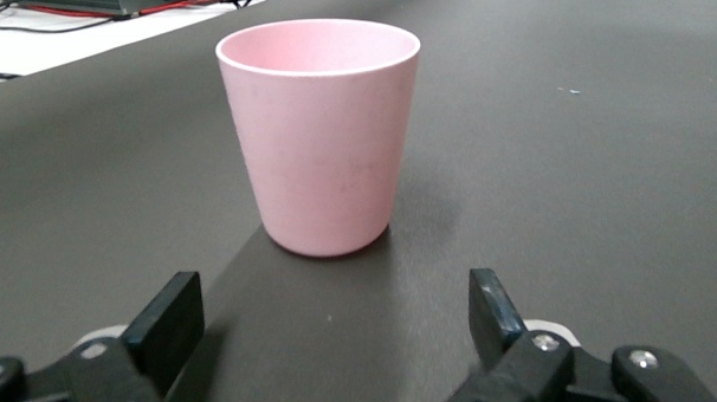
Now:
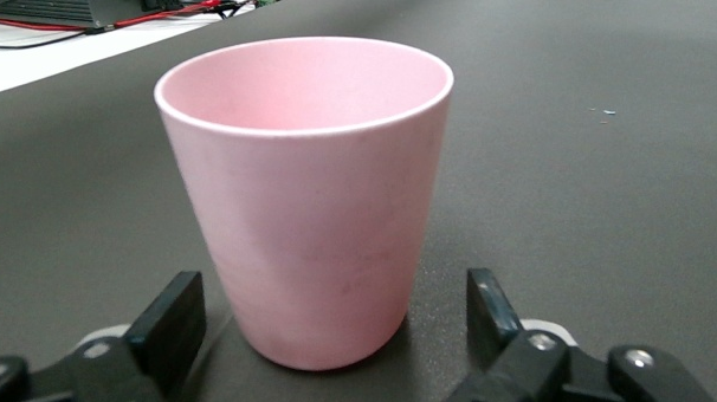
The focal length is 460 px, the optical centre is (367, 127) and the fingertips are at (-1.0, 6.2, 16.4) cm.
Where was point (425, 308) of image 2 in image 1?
[403, 222]
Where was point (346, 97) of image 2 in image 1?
[345, 57]
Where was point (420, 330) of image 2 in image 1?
[399, 236]
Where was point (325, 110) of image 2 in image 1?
[330, 64]
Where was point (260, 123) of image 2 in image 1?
[288, 68]
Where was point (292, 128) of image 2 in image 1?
[308, 71]
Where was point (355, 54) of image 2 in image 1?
[355, 35]
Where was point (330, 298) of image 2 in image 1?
[331, 196]
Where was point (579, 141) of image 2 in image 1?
[544, 114]
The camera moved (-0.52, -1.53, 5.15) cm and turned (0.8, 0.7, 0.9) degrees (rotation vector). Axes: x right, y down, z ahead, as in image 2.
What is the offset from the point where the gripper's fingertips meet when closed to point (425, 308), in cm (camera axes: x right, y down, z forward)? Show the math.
Same point in image 1: (403, 222)
Lens distortion: small
With the camera's turn undone = (403, 222) rotated by (-0.8, -0.7, -0.9) degrees = (399, 228)
Parallax in y = 228 - 308 = -80 px
Pixels from centre = 228 - 127 = 101 px
Depth = (focal length × move down - pixels from centre × move ahead) / parallax = (460 × (-1.53) - 101 × 5.15) / (-80) = (-703.8 - 520.15) / (-80) = -1223.95 / (-80) = 15.3 cm
Right of the camera = (x - centre x) × depth / focal length = (425 - 367) × 15.3 / 460 = 1.9 cm
Down from the camera = (y - centre y) × depth / focal length = (308 - 127) × 15.3 / 460 = 6.0 cm
From the fingertips = (right, down, depth) - fingertips = (1.9, 6.0, 15.3) - (-1.0, 6.2, 16.4) = (2.9, -0.2, -1.1) cm
If I closed now, would that point be between the fingertips? maybe
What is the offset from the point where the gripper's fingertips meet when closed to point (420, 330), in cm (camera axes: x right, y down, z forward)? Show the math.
Same point in image 1: (399, 236)
Lens distortion: small
With the camera's turn undone = (399, 236) rotated by (-0.8, -0.7, -0.9) degrees = (395, 242)
Parallax in y = 242 - 330 = -88 px
Pixels from centre = 242 - 127 = 115 px
Depth = (focal length × move down - pixels from centre × move ahead) / parallax = (460 × (-1.53) - 115 × 5.15) / (-88) = (-703.8 - 592.25) / (-88) = -1296.05 / (-88) = 14.7 cm
Right of the camera = (x - centre x) × depth / focal length = (420 - 367) × 14.7 / 460 = 1.7 cm
Down from the camera = (y - centre y) × depth / focal length = (330 - 127) × 14.7 / 460 = 6.5 cm
From the fingertips = (right, down, depth) - fingertips = (1.7, 6.5, 14.7) - (-1.0, 6.2, 16.4) = (2.7, 0.3, -1.7) cm
If I closed now, would that point be between the fingertips? maybe
